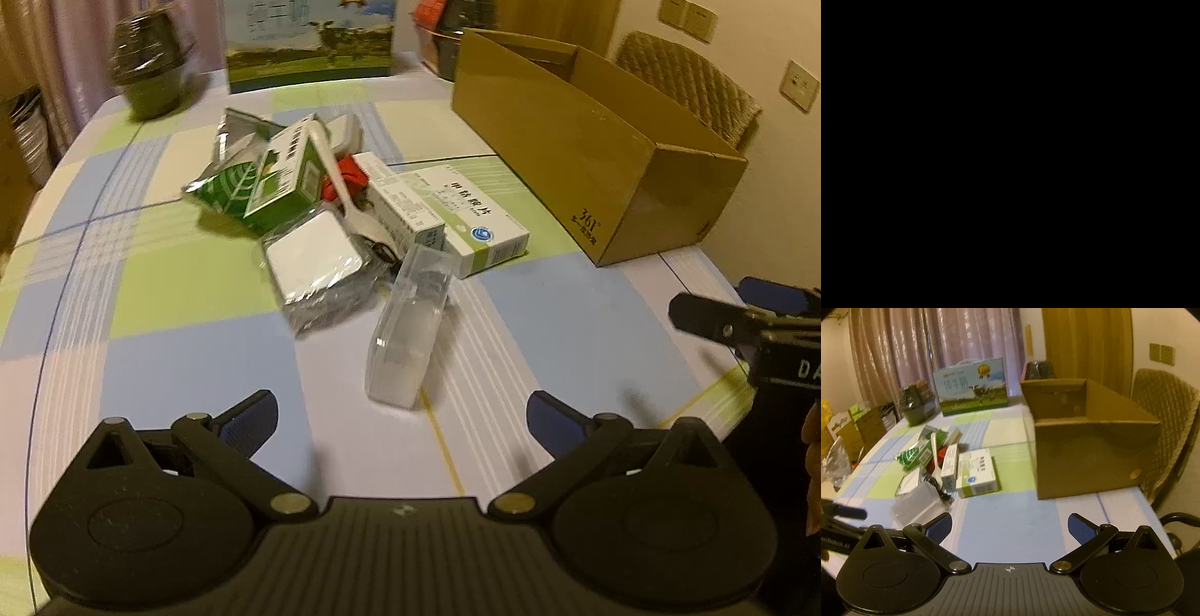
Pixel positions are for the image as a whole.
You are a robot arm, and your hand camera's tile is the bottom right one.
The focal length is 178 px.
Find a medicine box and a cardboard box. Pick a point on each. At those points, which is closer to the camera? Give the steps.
Medicine box: at (977, 474), depth ≈ 31.5 cm
Cardboard box: at (1086, 455), depth ≈ 22.7 cm
Comparison: 22.7 < 31.5
Answer: cardboard box
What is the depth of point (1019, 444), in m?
0.429
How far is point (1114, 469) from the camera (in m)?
0.242
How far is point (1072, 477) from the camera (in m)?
0.250
